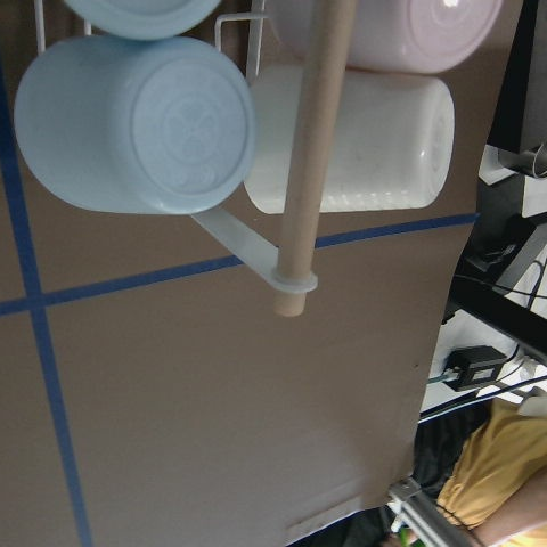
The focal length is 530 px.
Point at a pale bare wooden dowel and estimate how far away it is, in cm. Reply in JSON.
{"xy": [332, 25], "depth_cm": 16.1}
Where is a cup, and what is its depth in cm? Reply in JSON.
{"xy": [129, 125], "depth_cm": 16.4}
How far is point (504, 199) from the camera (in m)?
0.61
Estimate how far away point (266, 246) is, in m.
0.23
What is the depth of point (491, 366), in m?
0.81
